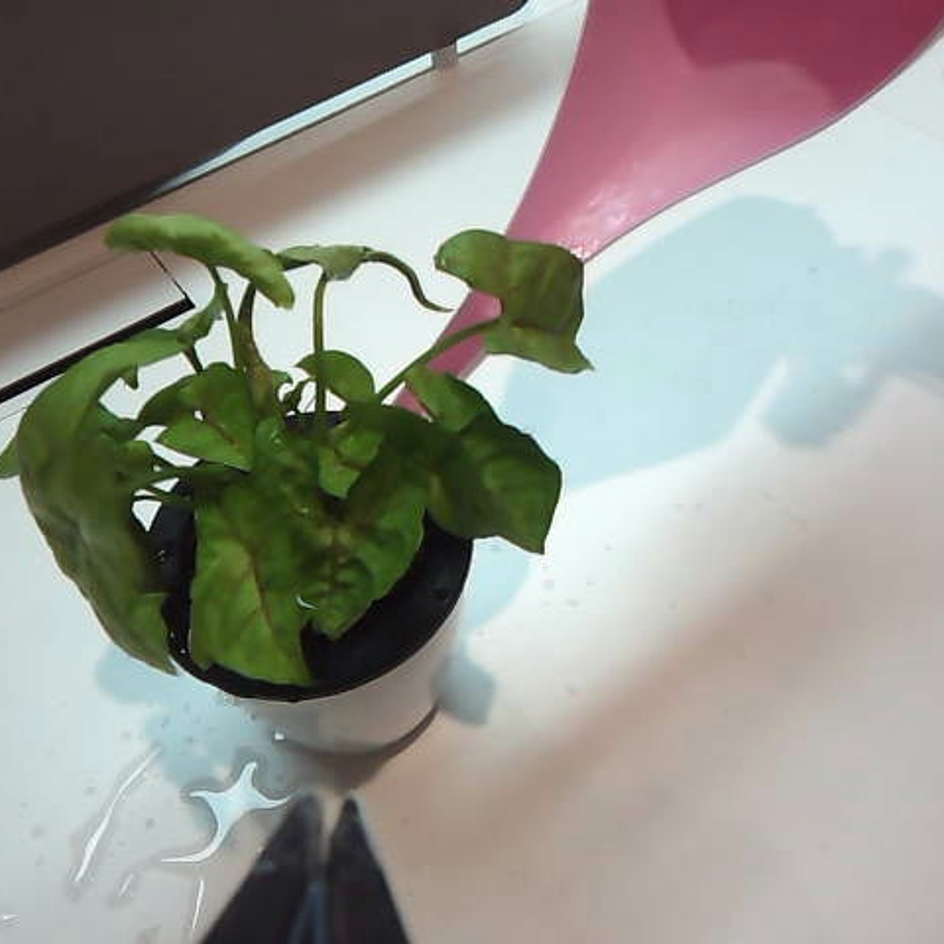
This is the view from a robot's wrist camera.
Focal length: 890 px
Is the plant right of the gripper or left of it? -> Left.
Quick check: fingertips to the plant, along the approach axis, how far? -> 17 centimeters.
